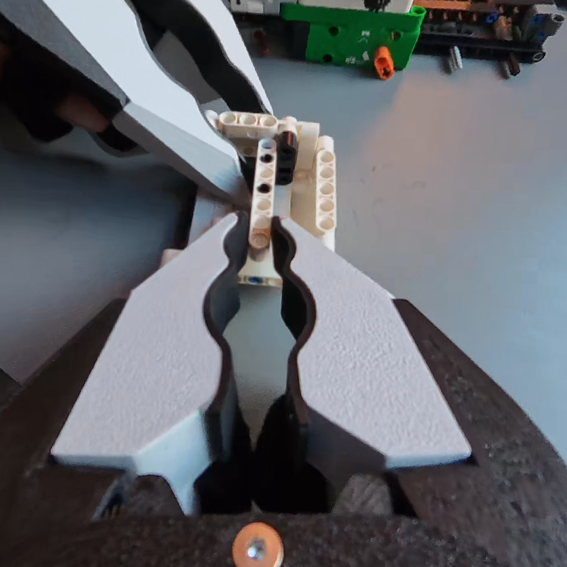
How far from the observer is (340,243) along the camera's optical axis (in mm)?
178

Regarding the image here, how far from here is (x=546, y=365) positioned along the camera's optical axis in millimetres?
163

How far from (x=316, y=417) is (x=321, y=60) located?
8.35 inches

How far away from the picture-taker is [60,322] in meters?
0.15

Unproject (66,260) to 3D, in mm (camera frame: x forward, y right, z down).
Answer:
(162, -88, -9)

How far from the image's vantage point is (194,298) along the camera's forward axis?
9.4 cm

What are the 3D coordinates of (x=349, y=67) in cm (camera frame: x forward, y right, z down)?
(22.8, 3.6, -12.1)

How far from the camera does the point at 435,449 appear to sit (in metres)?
0.07

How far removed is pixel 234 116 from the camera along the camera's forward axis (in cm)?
16.3

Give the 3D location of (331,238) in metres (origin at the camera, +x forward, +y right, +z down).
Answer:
(0.152, 0.017, -0.017)

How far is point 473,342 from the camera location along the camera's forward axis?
16.4cm

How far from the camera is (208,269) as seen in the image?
10.4cm

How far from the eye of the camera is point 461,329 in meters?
0.17
